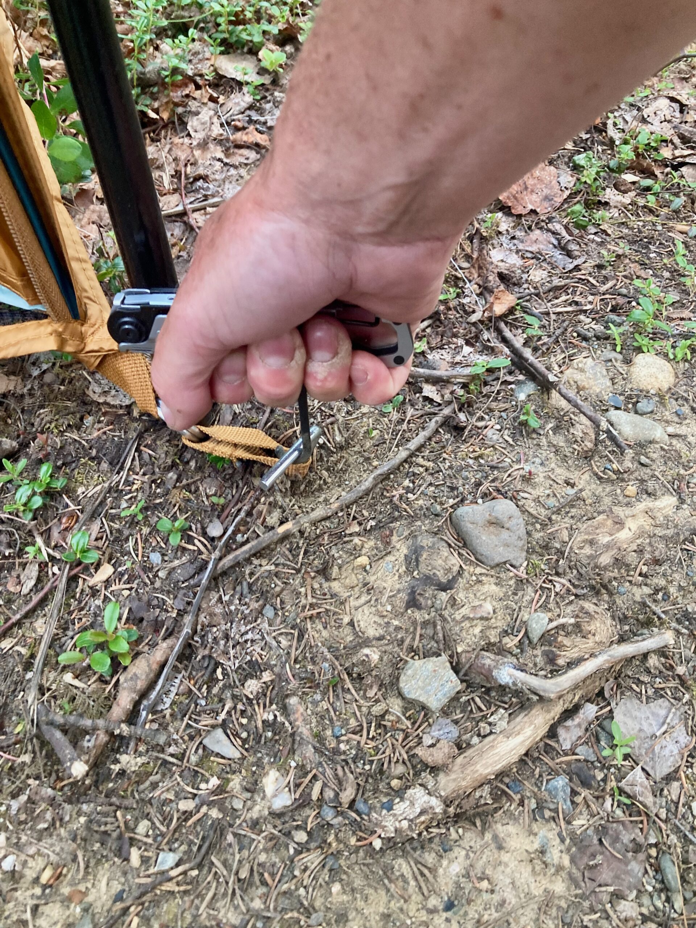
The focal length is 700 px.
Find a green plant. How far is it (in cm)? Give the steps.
Pixel: (107, 638)
Edge pixels: (58, 663), (133, 628)
Apparent size = √((133 − 58)² + (663 − 628)²) = 83 px
Actual size ≈ 3.3 cm
Depth = focal length × actual size / apparent size = 700 × 3.3 / 83 = 27.8 cm
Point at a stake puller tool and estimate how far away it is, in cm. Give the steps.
Pixel: (359, 325)
Edge pixels: (108, 330), (401, 364)
Apparent size = √((401 − 108)² + (364 − 330)²) = 295 px
Actual size ≈ 10.6 cm
Depth = focal length × actual size / apparent size = 700 × 10.6 / 295 = 25.2 cm
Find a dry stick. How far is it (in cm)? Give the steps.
Pixel: (63, 581)
Edge pixels: (27, 703), (141, 428)
Apparent size = √((141 − 27)² + (703 − 428)²) = 298 px
Actual size ≈ 12.5 cm
Depth = focal length × actual size / apparent size = 700 × 12.5 / 298 = 29.4 cm
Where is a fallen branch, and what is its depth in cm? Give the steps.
Pixel: (339, 503)
Edge pixels: (216, 575), (454, 408)
Apparent size = √((454 − 216)² + (575 − 408)²) = 291 px
Actual size ≈ 13.4 cm
Depth = focal length × actual size / apparent size = 700 × 13.4 / 291 = 32.2 cm
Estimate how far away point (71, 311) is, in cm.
32.4
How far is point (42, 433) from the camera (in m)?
0.337
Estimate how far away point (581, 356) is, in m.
0.375
